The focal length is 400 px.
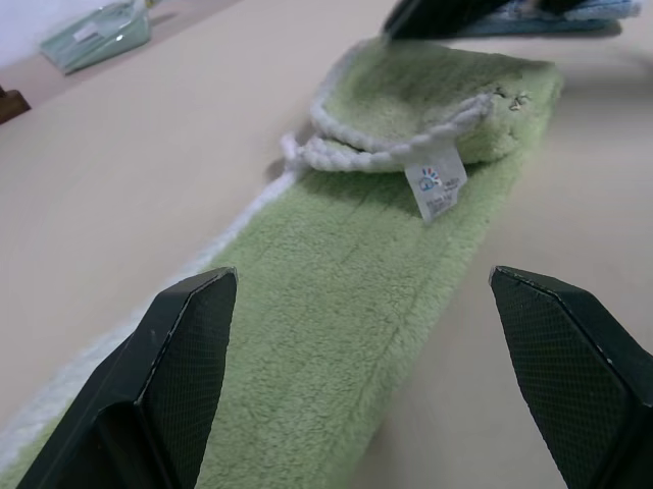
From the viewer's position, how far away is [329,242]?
0.584 ft

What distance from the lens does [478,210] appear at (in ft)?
0.584

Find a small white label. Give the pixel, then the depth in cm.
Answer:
(436, 187), 17.8 cm

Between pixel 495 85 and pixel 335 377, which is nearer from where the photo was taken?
pixel 335 377

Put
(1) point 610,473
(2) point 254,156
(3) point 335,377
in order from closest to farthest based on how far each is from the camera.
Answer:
(1) point 610,473 < (3) point 335,377 < (2) point 254,156

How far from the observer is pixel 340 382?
0.133 metres

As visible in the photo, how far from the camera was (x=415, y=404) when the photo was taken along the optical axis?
0.125m

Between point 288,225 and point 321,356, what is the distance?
0.071m

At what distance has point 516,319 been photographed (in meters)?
0.089

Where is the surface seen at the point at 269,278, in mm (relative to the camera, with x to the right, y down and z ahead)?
(-24, 14, 168)

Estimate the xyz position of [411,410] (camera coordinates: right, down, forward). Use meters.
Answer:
(0.026, 0.051, 0.124)

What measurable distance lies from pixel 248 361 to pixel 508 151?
0.500 ft

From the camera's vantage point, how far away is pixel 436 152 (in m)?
0.176

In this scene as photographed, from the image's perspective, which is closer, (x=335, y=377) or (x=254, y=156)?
(x=335, y=377)

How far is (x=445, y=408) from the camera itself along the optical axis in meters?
0.124

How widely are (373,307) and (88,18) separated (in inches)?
23.36

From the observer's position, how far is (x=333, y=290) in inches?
6.25

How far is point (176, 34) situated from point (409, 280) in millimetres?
477
